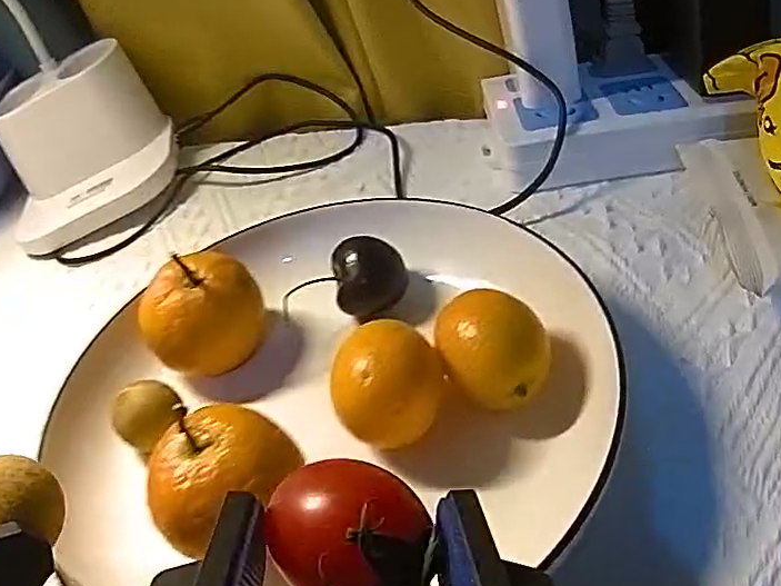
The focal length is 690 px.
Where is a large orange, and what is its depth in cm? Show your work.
Position in the image: (224, 448)
Edges: (153, 520), (270, 420)
Span in pixels = √((270 − 153)² + (520 − 420)²) = 154 px
Actual span ≈ 4.1 cm
Distance = focal length × actual span ÷ span in pixels = 690 × 4.1 ÷ 154 = 18.4 cm
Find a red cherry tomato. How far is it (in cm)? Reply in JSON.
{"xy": [348, 534], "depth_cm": 10.8}
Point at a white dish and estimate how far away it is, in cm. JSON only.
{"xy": [539, 464], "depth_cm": 17.9}
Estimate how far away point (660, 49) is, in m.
0.280
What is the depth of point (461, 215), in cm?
23.4
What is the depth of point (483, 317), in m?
0.186
